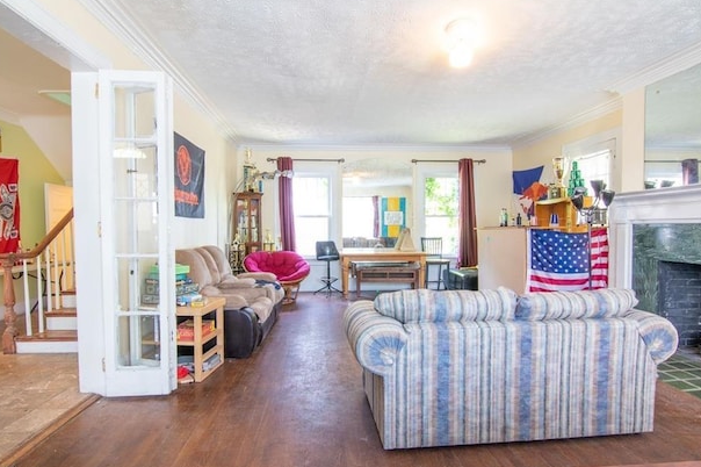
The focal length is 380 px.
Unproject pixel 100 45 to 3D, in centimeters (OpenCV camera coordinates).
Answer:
(-163, -122, 249)

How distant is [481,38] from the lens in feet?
9.62

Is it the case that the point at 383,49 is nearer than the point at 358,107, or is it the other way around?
the point at 383,49

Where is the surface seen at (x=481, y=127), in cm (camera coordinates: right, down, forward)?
(189, -154, 559)

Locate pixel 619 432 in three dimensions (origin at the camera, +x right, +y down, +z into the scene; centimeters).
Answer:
(145, 108, 206)

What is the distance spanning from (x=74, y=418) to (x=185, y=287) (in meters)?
1.05

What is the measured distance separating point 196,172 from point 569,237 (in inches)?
163

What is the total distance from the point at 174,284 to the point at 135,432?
3.09 feet

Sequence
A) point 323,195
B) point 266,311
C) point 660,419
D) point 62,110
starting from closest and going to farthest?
point 660,419, point 266,311, point 62,110, point 323,195

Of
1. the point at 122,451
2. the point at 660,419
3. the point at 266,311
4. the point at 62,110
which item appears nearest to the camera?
the point at 122,451

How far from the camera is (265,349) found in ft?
11.8

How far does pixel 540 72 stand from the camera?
3620 mm

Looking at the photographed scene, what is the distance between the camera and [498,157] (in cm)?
695

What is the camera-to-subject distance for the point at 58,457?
6.07ft

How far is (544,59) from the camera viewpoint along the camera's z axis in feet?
10.9

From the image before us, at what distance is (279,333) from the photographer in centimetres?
409

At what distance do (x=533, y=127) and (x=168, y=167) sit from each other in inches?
199

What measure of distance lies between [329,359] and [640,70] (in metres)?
3.87

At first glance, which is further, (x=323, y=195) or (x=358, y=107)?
(x=323, y=195)

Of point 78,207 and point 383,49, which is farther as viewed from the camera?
point 383,49

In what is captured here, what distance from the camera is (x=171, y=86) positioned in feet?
8.58

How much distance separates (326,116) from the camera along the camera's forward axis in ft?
16.4

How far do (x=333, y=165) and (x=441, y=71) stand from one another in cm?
346
